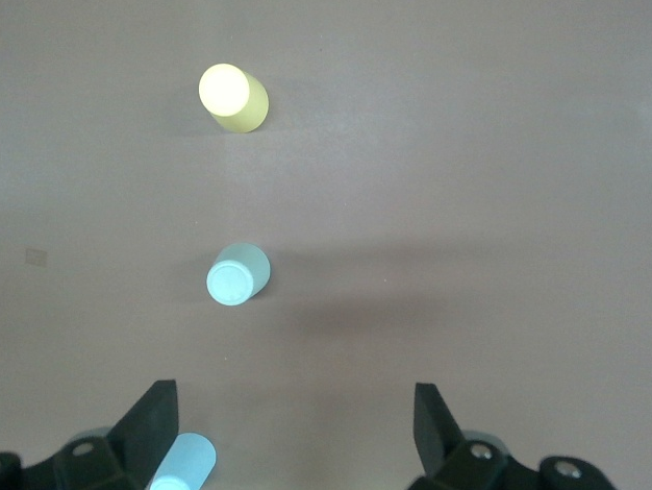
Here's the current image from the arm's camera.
Q1. Need depth of the spot at pixel (215, 363) from the camera. Answer in m. Format: JSON
A1. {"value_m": 0.587}

Q2. Which is the more faraway one, the spot at pixel (171, 422) or the spot at pixel (429, 60)? Format: JSON
A2. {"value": "spot at pixel (429, 60)"}

Q3. The spot at pixel (191, 16) — depth in m? Format: JSON
A3. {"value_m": 0.512}

Q4. How far away from the viewer does the spot at pixel (161, 94) sit in m? Format: JSON
A4. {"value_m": 0.528}

Q5. Camera-to-spot at pixel (200, 352) range in m? Format: JSON
A5. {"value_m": 0.585}

Q6. What's the camera's distance to the spot at pixel (274, 28) in m? Format: JSON
A6. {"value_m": 0.513}

